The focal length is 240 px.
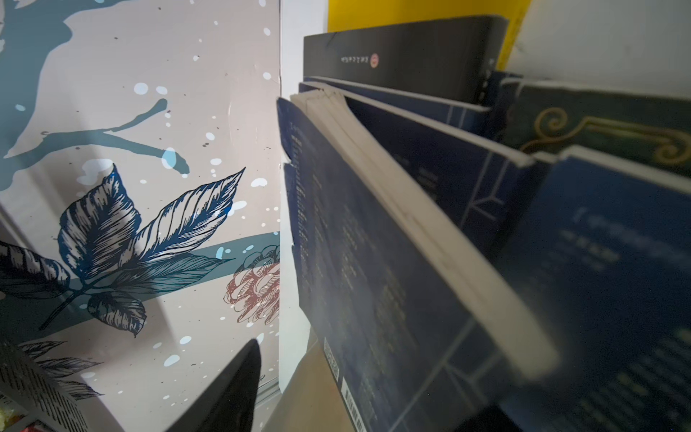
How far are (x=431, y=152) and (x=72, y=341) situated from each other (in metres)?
0.627

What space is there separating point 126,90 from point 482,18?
1.222 ft

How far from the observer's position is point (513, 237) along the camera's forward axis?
7.5cm

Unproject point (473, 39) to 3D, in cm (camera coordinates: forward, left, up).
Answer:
(9.4, -5.0, 6.3)

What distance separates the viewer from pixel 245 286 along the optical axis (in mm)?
557

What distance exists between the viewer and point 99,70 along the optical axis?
0.872 ft

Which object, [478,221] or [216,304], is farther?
[216,304]

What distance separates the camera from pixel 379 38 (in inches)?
5.00

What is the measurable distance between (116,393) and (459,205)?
0.770 meters

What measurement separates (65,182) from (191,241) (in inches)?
6.75

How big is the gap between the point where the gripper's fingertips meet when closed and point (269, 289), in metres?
0.555

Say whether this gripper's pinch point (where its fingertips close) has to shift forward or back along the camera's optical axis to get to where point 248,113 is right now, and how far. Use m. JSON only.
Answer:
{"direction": "forward", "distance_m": 0.275}

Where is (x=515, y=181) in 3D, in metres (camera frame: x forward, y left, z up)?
(0.071, -0.051, 0.009)

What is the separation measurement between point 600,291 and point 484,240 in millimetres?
29

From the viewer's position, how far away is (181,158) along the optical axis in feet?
1.164

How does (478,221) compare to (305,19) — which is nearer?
(478,221)

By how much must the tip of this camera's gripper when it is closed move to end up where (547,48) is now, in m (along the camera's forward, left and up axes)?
(0.006, -0.085, 0.115)

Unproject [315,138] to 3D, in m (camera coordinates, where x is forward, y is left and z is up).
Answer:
(0.102, 0.012, 0.029)

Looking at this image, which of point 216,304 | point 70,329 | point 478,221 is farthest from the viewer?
point 216,304

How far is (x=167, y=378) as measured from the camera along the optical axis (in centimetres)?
57.8

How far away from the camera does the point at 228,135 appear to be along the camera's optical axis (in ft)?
1.218

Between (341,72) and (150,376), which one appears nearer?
(341,72)

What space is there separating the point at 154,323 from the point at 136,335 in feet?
0.119

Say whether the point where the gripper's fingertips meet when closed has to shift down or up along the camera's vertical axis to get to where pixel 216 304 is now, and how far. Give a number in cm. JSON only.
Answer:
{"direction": "down", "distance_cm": 14.1}

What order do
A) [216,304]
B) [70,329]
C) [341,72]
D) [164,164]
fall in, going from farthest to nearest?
[216,304], [70,329], [164,164], [341,72]

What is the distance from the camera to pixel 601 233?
58 millimetres

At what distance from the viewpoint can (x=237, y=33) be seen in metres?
0.312
